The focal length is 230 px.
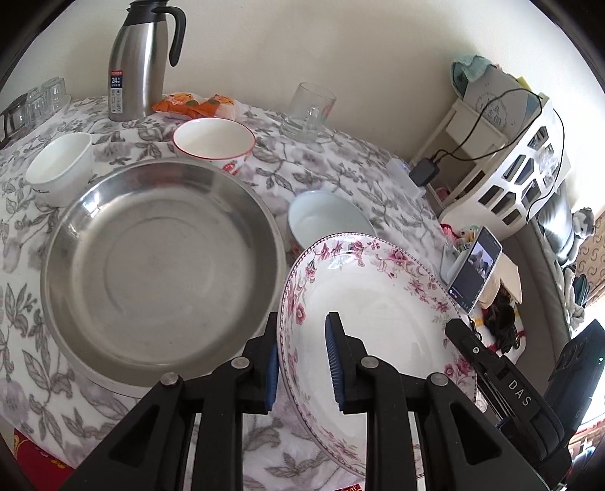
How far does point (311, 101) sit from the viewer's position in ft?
1.18

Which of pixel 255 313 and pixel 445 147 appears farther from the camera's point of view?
pixel 445 147

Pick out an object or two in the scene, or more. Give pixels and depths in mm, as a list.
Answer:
- counter (340,159): 458 mm

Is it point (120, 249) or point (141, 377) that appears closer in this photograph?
point (141, 377)

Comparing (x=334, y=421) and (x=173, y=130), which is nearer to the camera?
(x=334, y=421)

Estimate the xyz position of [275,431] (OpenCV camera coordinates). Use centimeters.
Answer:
(-2.4, 15.9, 17.0)

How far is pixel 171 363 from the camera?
15.0 centimetres

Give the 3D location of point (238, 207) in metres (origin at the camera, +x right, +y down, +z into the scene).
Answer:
(-0.066, -0.054, 0.232)

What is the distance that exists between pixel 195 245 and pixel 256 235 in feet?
0.20

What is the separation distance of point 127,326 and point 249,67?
1.904ft

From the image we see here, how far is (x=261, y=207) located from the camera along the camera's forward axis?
223mm

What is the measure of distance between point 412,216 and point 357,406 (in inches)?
18.30

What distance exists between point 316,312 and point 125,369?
151 millimetres

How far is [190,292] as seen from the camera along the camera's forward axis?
18.8 centimetres

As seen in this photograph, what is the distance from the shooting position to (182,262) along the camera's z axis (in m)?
0.20

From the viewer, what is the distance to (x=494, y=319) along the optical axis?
1.261 feet

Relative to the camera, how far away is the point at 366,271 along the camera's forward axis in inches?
7.31

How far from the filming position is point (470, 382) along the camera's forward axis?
0.13m
